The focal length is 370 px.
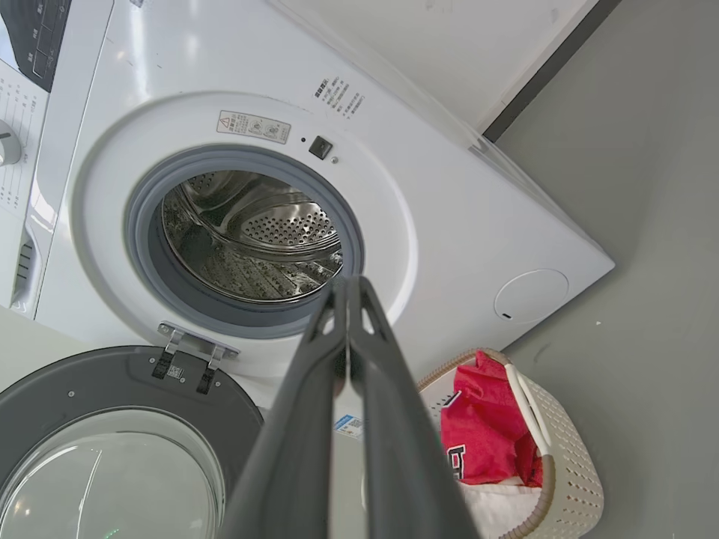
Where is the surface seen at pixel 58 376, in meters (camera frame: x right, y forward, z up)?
(-0.438, 0.506, -0.156)

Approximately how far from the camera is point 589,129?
2.538ft

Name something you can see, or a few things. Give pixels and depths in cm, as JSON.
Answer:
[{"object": "Hisense-marked washing machine", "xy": [464, 210], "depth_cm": 48.4}]

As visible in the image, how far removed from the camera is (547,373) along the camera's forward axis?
61.4 cm

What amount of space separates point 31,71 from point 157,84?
0.467 feet

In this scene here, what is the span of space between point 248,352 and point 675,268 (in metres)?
0.680

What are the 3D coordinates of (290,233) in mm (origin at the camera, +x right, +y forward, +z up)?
(-182, 949, 92)

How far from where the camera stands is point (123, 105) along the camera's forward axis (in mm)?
383

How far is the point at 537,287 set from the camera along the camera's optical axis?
1.895ft

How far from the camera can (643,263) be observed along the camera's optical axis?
563mm

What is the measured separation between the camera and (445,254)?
52.6 centimetres

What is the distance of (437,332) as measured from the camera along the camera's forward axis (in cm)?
62.6

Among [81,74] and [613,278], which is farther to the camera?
[613,278]

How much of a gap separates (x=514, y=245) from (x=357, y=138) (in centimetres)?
26.8

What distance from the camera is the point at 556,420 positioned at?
1.532 ft

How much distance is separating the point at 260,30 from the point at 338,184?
18.9 cm

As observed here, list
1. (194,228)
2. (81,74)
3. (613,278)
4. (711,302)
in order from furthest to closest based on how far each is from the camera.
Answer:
1. (194,228)
2. (613,278)
3. (711,302)
4. (81,74)

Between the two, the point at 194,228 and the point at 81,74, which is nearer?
the point at 81,74
